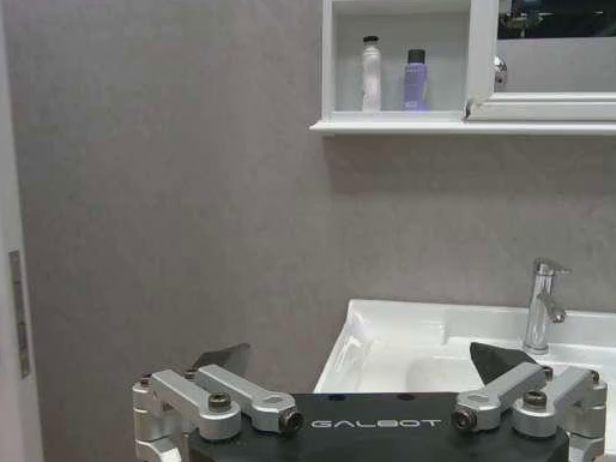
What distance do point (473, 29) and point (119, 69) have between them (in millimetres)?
788

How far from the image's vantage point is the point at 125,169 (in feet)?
3.770

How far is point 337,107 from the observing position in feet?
3.323

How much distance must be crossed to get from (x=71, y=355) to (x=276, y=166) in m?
0.750

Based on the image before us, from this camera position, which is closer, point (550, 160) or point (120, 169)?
point (550, 160)

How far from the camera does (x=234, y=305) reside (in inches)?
44.64

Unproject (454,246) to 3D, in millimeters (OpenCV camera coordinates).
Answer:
(320, 34, 1001)

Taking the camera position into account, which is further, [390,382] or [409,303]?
[409,303]

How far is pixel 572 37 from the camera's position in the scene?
0.835 meters

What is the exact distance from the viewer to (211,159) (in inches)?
43.24

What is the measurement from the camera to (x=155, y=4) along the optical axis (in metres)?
1.081

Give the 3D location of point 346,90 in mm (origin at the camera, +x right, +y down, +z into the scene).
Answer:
(85, -300, 1010)

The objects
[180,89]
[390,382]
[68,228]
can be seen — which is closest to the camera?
[390,382]

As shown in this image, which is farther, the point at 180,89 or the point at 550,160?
the point at 180,89

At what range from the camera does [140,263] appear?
46.20 inches

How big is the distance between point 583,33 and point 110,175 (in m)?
1.053

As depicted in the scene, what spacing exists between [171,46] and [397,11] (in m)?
0.506

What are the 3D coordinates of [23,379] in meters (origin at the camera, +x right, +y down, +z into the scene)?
(-0.362, 0.190, 0.611)

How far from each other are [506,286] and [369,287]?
0.297 metres

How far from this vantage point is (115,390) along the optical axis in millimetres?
1240

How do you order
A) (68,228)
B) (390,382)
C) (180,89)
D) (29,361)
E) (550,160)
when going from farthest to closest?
(68,228)
(180,89)
(550,160)
(390,382)
(29,361)

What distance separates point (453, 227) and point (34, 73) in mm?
1051

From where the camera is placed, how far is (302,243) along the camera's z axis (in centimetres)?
107.6
